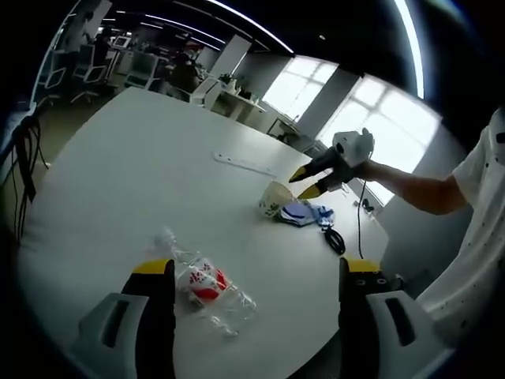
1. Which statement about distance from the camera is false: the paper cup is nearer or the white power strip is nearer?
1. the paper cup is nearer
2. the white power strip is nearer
2
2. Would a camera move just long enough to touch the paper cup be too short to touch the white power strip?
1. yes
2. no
1
